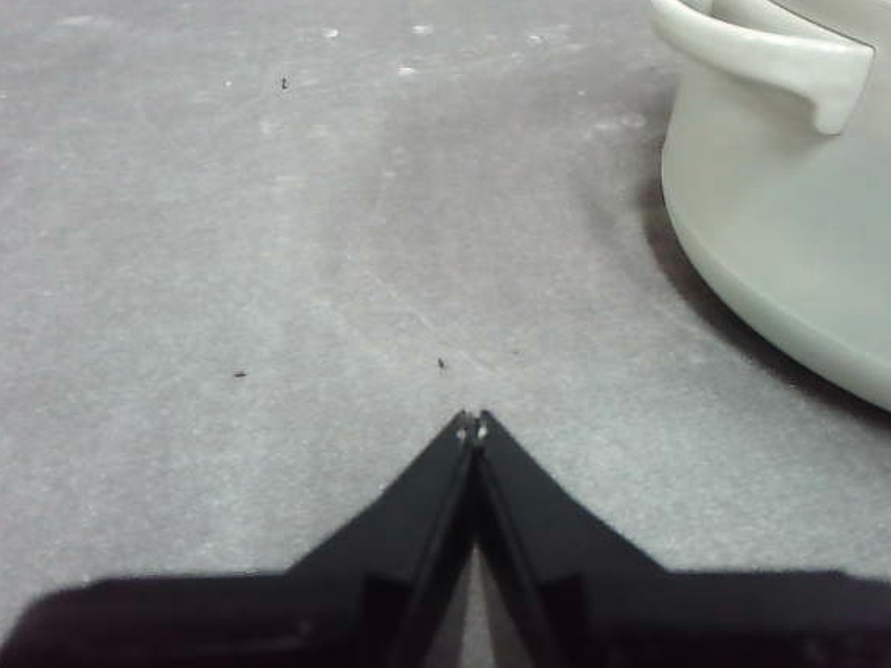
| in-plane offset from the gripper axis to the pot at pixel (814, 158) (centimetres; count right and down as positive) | 9.8, -3.5 |
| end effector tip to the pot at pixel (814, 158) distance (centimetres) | 13.9 |
